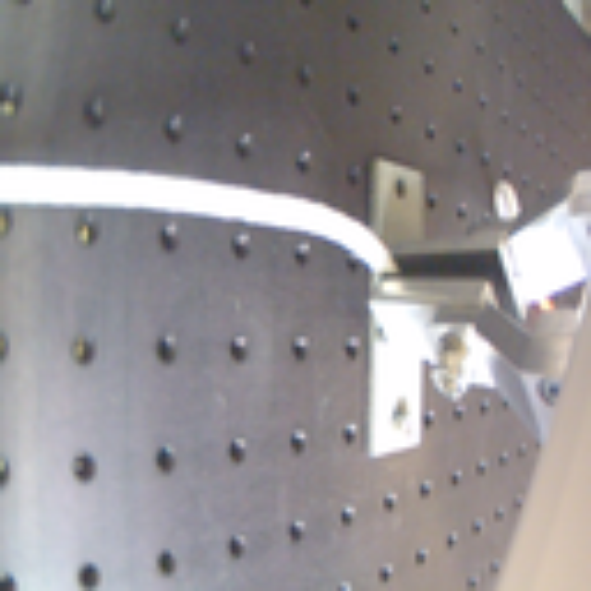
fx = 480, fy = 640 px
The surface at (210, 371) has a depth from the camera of 14.7 centimetres.
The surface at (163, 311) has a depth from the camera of 13.8 centimetres.
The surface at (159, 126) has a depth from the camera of 13.7 centimetres.
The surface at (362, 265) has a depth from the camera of 18.6 centimetres.
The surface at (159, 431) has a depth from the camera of 13.6 centimetres.
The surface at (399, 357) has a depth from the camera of 19.4 centimetres.
